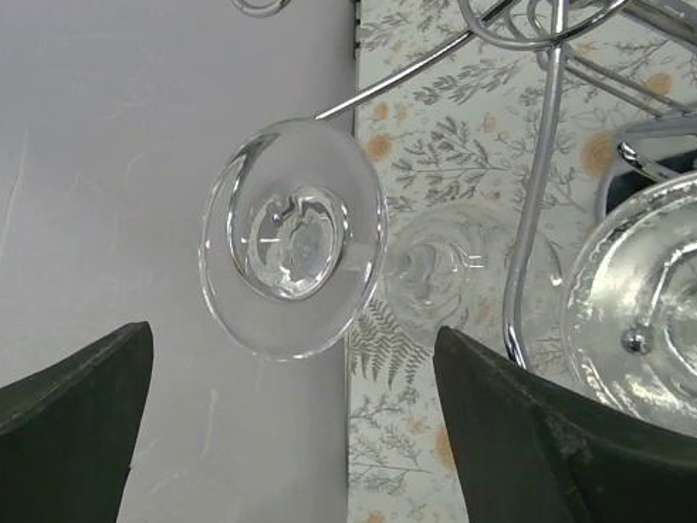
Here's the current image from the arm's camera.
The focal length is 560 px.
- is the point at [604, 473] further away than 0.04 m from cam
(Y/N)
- Y
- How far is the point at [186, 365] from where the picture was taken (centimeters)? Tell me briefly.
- The point at [186, 365] has a depth from the camera of 46.4 cm.
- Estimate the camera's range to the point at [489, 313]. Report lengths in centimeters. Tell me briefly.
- The range from the camera to the point at [489, 313] is 47.9 cm.
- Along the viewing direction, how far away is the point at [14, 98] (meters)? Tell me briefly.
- From the viewpoint of this photo, the point at [14, 98] is 0.369 m away.
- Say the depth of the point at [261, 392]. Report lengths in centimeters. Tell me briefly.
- Relative to the camera, the point at [261, 392] sits at a depth of 52.7 cm.
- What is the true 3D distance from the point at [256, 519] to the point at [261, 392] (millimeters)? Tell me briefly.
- The real-world distance between the point at [256, 519] and the point at [261, 392] is approximately 115 mm.
